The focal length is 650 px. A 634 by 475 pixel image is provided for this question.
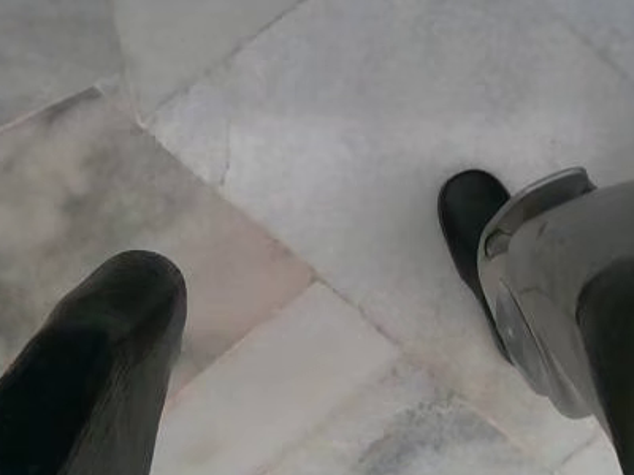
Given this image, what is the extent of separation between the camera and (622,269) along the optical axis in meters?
0.094

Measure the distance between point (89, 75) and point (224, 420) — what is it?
35.7 cm

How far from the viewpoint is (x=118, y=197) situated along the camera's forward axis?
61.9 centimetres

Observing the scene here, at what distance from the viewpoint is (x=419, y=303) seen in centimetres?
59.6

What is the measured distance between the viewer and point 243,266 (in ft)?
2.007

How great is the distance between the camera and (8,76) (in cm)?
62.3

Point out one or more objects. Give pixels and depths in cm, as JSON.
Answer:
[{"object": "marble floor", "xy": [349, 73], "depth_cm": 58.5}]

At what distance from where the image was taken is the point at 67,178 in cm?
62.4

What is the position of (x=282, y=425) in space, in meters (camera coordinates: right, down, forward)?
(-0.033, 0.186, 0.623)

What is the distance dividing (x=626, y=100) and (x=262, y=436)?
0.463m

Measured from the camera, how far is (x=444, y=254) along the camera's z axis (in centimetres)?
59.1

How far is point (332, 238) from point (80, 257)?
0.804ft

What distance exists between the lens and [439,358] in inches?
23.54

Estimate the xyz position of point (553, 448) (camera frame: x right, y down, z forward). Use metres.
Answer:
(0.227, 0.203, 0.594)

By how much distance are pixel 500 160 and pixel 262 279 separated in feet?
0.809
